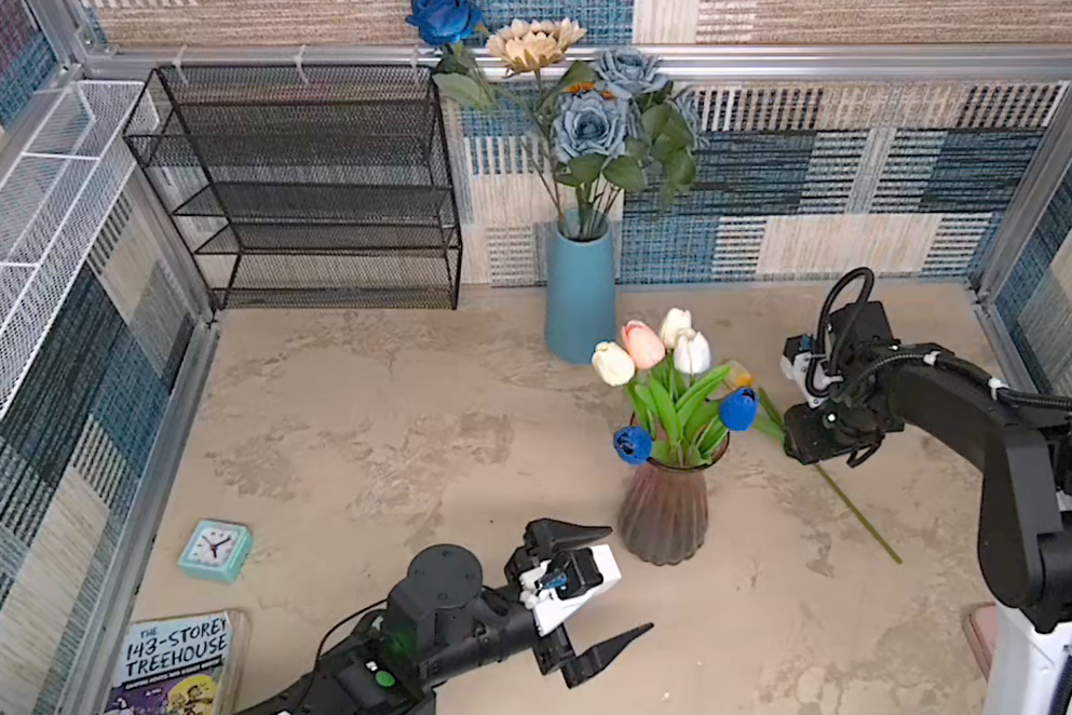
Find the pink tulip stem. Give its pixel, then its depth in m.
(645, 342), 0.771 m
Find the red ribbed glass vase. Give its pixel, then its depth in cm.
(665, 513), 98.6 cm
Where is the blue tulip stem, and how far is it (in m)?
(635, 445), 0.714 m
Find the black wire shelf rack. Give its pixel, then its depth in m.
(293, 185), 1.130 m
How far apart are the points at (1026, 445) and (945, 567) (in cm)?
44.4
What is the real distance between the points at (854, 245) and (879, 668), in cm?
63.7
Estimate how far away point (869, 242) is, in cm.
124.6
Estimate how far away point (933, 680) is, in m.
0.870
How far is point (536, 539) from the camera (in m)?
0.724
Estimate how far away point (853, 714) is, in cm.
84.9
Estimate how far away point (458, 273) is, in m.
1.150
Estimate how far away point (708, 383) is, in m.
0.782
